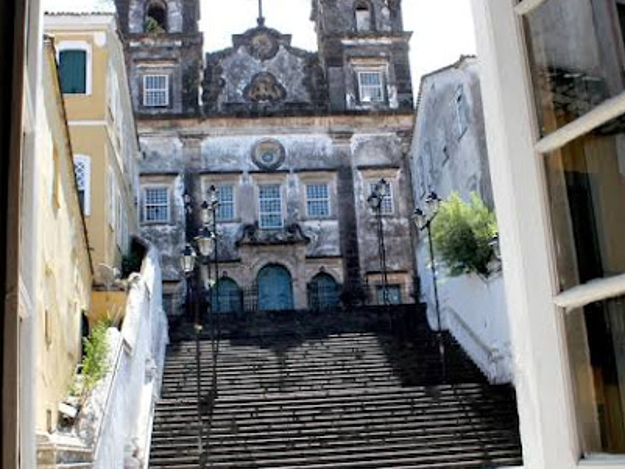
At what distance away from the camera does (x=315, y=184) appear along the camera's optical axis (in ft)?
88.5

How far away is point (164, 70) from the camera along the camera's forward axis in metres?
28.2

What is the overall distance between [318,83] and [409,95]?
10.4 ft

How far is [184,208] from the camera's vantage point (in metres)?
26.0

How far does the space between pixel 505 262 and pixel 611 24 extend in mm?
706

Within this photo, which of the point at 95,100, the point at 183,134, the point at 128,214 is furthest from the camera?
the point at 183,134

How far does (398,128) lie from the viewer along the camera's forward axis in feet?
91.3

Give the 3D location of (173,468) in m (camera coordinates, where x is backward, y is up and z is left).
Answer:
(-12.03, -3.31, 1.96)

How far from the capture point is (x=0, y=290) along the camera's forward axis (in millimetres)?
1719

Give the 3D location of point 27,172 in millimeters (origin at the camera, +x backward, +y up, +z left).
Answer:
(-2333, 172, 787)

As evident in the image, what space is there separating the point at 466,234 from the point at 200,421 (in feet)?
23.5

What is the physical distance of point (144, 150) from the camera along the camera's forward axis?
26.6 metres

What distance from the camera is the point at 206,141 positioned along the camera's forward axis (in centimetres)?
2701

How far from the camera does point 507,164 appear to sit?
242 centimetres

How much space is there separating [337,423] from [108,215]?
6.51m

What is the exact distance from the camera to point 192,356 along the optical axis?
17.1m

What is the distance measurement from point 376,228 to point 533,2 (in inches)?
959

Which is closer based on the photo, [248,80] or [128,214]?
[128,214]

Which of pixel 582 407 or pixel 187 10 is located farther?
pixel 187 10

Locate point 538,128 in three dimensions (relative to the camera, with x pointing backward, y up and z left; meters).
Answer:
(-2.34, 0.29, -0.61)

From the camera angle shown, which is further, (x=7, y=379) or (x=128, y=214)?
(x=128, y=214)

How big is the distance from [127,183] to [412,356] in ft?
30.0

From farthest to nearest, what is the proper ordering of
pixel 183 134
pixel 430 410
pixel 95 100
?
pixel 183 134, pixel 95 100, pixel 430 410
